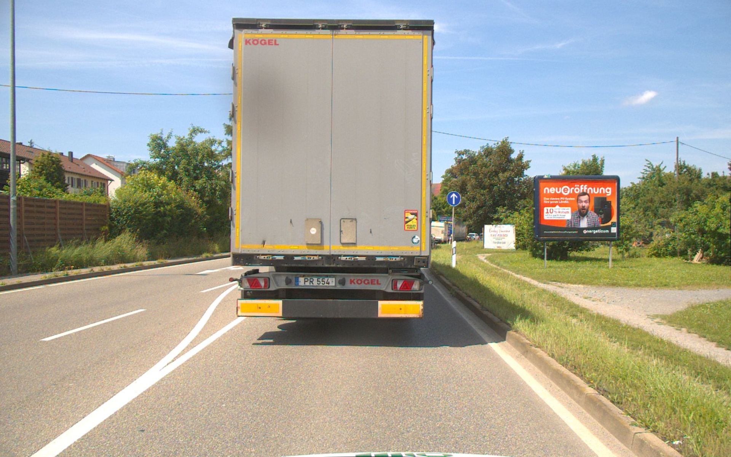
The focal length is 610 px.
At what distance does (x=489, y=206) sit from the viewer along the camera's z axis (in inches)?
1995

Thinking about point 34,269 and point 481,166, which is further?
point 481,166

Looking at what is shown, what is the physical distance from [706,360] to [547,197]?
787 inches

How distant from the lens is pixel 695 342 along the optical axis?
10668 mm

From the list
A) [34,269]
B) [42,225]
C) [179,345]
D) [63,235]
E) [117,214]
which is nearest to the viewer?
[179,345]

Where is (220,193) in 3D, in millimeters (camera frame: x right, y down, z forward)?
(-7775, -1547, 31655)

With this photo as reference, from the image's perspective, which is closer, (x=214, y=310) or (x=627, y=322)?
(x=214, y=310)

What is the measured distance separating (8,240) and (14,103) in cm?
352

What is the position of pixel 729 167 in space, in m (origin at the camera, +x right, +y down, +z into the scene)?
(38.44, -5.84, 66.02)

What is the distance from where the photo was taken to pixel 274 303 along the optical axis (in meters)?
7.91

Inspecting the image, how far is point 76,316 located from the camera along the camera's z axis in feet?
32.8

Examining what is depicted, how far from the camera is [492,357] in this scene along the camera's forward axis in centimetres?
732

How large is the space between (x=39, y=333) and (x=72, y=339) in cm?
68

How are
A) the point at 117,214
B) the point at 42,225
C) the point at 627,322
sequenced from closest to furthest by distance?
the point at 627,322
the point at 42,225
the point at 117,214

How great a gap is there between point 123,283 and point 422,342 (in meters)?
10.4

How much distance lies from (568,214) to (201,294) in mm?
19354

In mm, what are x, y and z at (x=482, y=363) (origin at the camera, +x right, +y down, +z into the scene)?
(1250, 1480, 6898)

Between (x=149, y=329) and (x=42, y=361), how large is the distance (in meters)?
2.32

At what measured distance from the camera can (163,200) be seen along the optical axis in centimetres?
2496

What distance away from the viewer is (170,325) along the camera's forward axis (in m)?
9.39

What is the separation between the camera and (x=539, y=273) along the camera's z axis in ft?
83.1

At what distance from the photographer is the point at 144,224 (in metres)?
24.3
